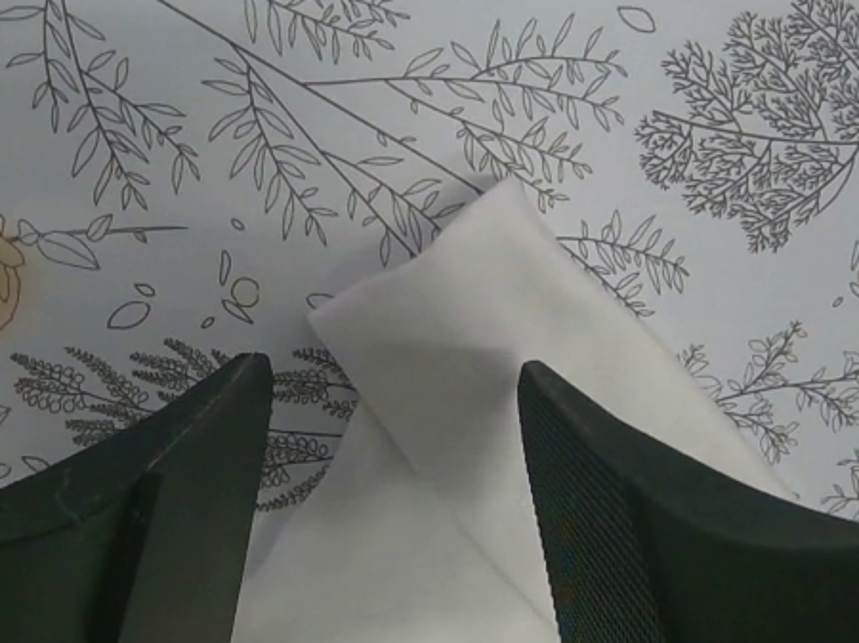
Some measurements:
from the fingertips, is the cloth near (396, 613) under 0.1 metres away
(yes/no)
Yes

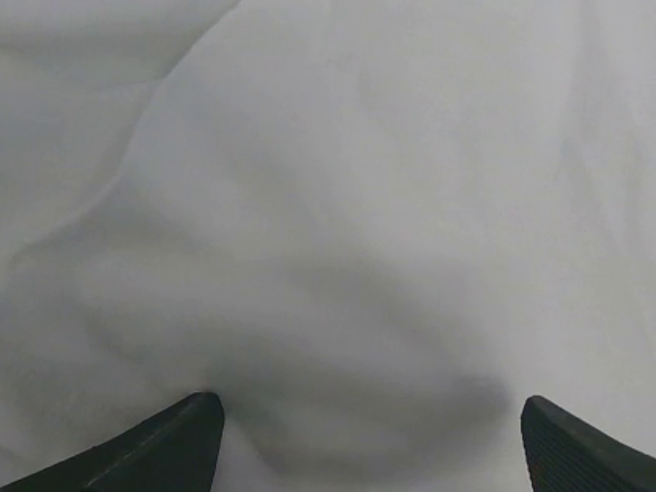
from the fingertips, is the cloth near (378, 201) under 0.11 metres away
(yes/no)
Yes

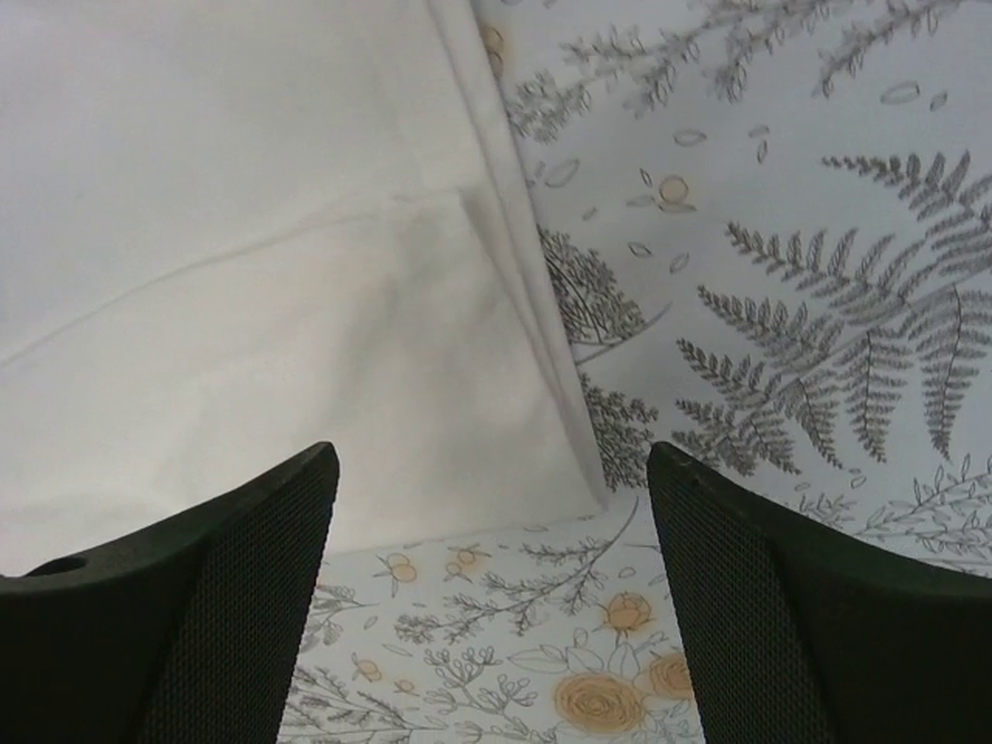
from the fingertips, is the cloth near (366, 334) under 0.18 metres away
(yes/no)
Yes

